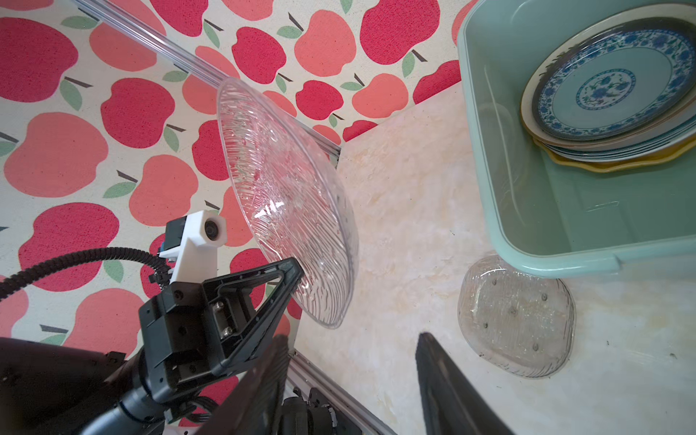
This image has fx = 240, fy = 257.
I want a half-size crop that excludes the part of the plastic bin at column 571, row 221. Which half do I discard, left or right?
Right.
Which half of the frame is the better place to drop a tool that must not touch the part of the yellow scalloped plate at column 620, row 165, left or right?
Left.
